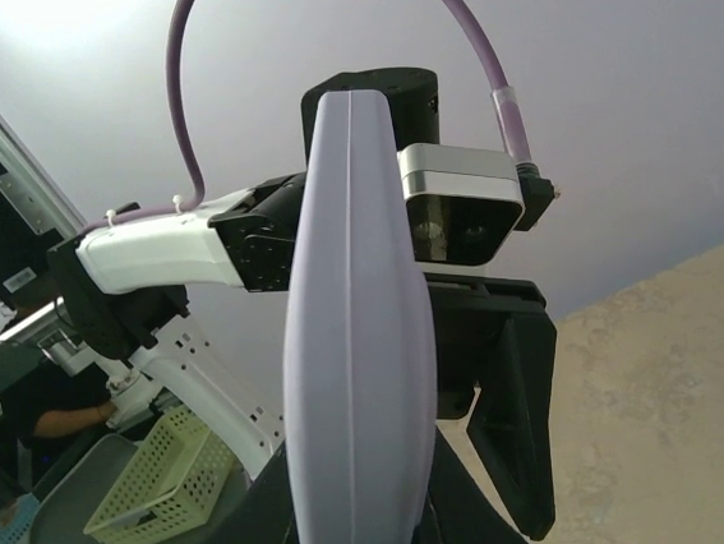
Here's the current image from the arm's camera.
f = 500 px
How far does the camera sit from the yellow-green basket @ (157, 480), in inches? Answer: around 37.1 inches
how far away is pixel (650, 8) from the camera in this shot
(in inches) Answer: around 24.0 inches
Given the case @ (358, 333) and pixel (155, 442), return the one closer to the camera. Answer: the case @ (358, 333)
Let me check the distance from the case @ (358, 333) to the yellow-green basket @ (157, 480). (in inches) Answer: around 41.4 inches
